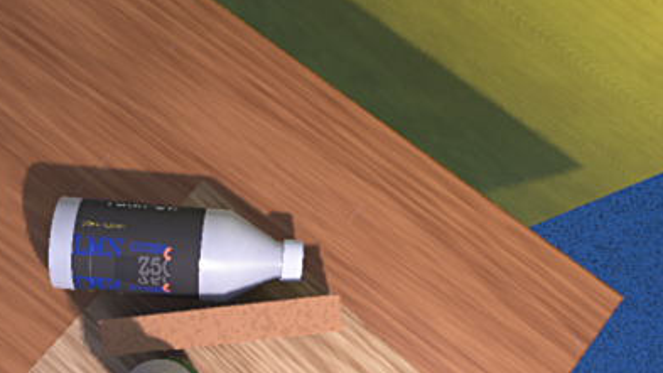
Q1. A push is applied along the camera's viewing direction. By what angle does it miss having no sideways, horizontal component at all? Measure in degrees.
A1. 10

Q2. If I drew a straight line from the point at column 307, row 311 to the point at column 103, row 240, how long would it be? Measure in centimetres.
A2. 14.5

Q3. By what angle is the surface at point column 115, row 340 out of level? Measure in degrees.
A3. 0

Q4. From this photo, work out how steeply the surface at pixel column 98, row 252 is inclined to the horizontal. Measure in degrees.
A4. 13

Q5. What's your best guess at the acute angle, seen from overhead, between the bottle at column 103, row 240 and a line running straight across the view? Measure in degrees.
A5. 4

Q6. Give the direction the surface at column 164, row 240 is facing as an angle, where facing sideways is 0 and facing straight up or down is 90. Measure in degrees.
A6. 82

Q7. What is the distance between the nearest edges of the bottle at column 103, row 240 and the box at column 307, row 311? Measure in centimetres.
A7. 0.5

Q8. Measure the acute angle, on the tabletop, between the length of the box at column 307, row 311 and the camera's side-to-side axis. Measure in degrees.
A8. 7

